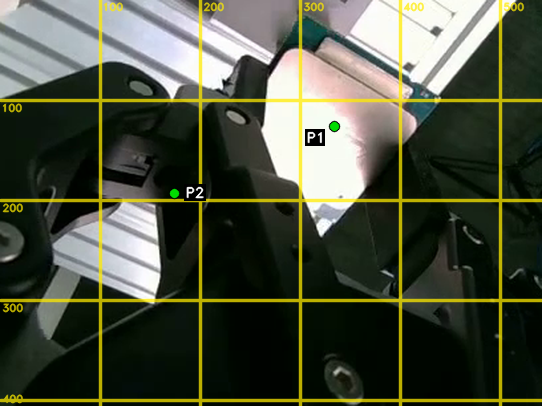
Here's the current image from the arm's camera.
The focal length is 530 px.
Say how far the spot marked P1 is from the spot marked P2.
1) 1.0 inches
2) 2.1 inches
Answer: 2)
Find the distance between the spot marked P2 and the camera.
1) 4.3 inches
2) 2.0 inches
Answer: 1)
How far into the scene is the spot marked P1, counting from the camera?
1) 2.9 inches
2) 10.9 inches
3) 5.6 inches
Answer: 3)
